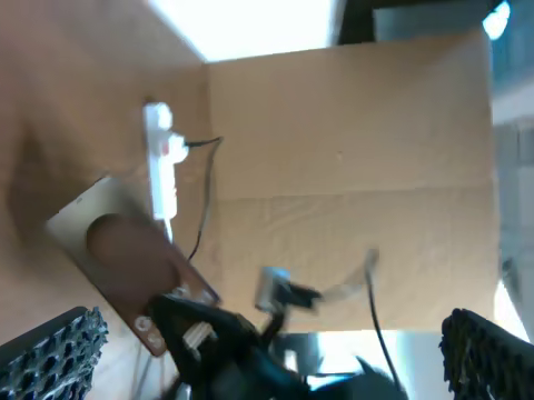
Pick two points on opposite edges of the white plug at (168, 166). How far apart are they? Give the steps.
Physical size ≈ 20.7 cm
Opposite edges: (162, 103), (173, 216)
Apparent size = sqrt((173 - 162)^2 + (216 - 103)^2) = 114 px
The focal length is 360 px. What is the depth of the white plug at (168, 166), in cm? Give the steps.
Distance from the camera = focal length * physical size / apparent size = 360 * 20.7 / 114 = 65.4 cm
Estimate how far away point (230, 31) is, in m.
0.86
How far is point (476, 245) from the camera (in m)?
0.98
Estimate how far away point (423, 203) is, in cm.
100.0
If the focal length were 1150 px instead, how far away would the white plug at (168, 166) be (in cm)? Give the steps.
Distance from the camera = focal length * physical size / apparent size = 1150 * 20.7 / 114 = 208.8 cm
